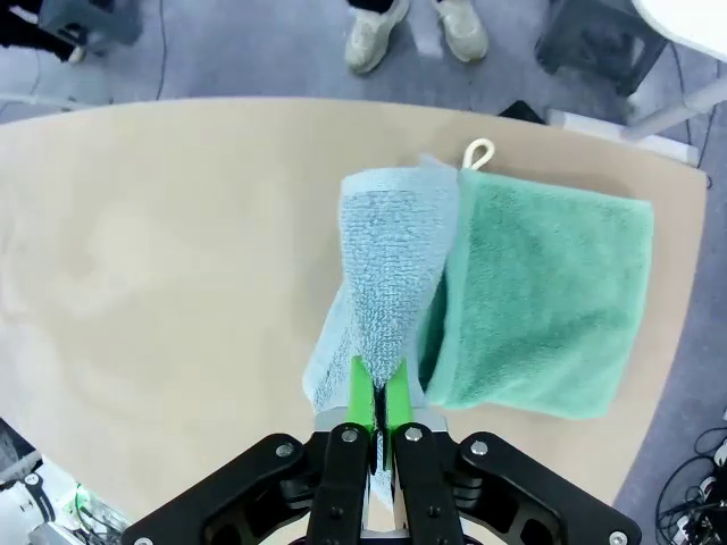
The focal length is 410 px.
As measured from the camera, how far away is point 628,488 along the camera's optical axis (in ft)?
3.793

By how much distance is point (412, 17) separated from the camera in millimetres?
1116

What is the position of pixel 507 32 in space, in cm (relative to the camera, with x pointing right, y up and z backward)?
(43.3, 77.1, -105.1)

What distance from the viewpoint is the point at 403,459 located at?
95mm

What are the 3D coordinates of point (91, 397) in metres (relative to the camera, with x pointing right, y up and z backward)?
(-0.390, -0.163, -0.477)

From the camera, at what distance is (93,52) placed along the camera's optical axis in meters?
1.450

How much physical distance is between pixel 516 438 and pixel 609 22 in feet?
2.933

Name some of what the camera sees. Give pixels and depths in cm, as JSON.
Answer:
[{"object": "blue-grey towel", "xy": [392, 267], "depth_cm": 13.1}, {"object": "green towel", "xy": [540, 290], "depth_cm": 29.3}]

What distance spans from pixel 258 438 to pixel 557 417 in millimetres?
298

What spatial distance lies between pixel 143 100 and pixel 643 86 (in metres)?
1.843

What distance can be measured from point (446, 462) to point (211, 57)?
1.624 meters

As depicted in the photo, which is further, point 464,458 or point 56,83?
point 56,83

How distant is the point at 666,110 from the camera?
0.666m

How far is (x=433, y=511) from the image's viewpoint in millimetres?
78

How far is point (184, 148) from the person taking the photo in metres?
0.379

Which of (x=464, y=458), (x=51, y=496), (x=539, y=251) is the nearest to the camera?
(x=464, y=458)

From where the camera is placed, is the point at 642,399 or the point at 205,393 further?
the point at 205,393

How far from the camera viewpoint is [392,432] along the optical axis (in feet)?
0.367
